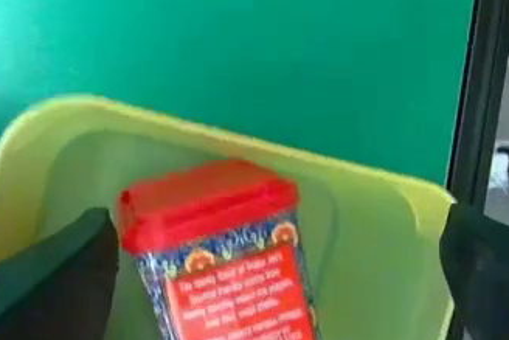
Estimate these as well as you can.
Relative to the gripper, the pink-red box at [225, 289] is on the left.
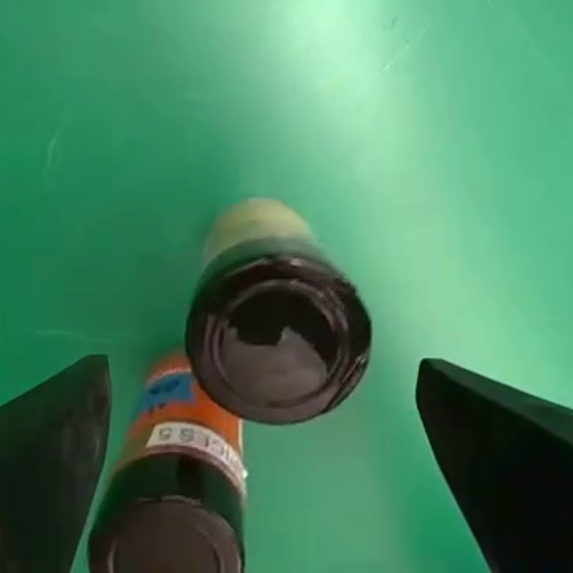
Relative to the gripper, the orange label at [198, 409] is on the left.
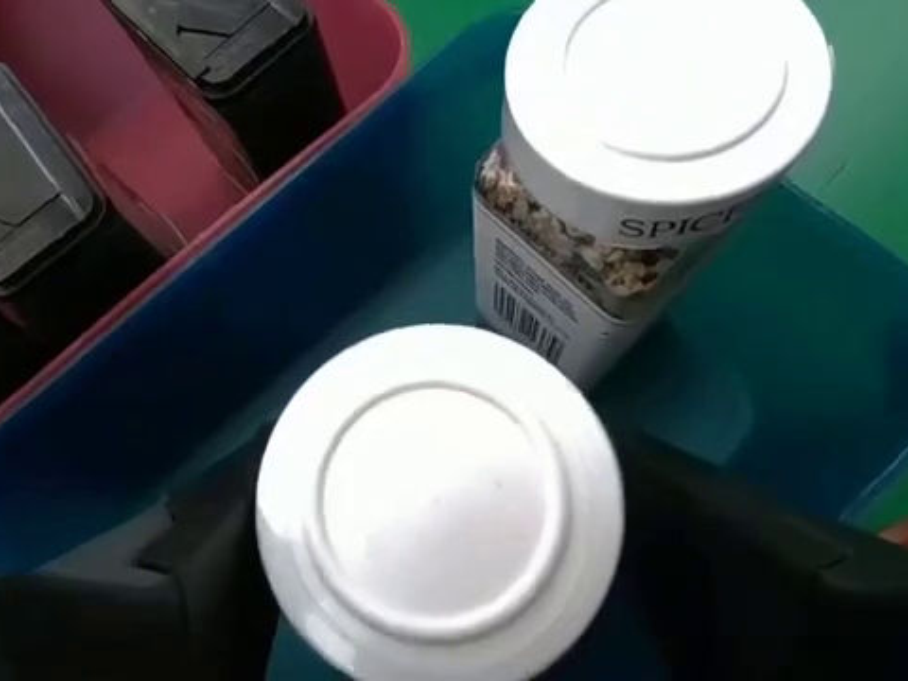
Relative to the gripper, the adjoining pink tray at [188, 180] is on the left.
